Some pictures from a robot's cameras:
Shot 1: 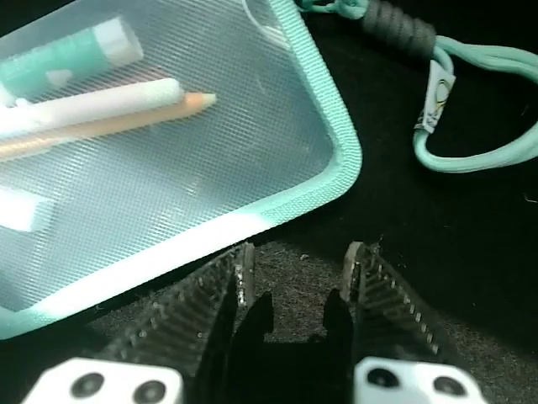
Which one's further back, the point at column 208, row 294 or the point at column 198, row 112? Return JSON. {"estimate": "point at column 198, row 112"}
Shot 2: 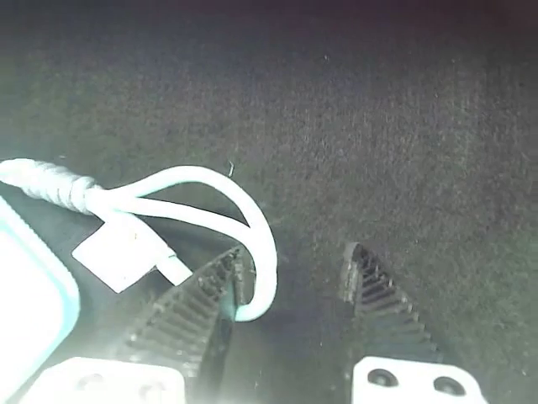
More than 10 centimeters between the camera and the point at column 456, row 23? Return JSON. {"estimate": true}
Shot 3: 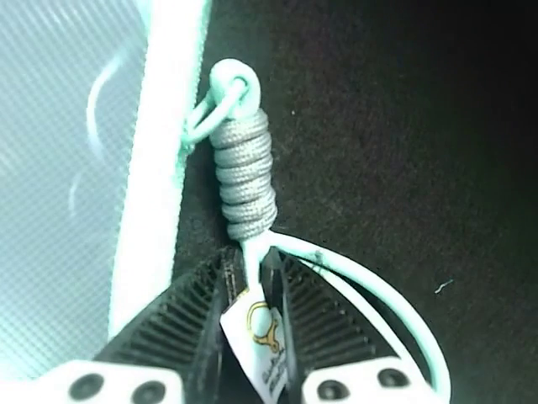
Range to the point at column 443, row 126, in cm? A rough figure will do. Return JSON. {"estimate_cm": 15}
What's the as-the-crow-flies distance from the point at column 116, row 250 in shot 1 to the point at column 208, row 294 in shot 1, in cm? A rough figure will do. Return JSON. {"estimate_cm": 10}
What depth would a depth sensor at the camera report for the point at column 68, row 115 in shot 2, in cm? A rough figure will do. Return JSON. {"estimate_cm": 20}
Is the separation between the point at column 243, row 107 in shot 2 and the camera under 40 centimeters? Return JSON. {"estimate": true}
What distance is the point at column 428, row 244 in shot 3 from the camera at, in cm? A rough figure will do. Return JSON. {"estimate_cm": 14}
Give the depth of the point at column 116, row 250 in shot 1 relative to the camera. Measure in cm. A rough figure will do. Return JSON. {"estimate_cm": 19}
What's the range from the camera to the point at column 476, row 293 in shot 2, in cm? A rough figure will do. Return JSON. {"estimate_cm": 18}
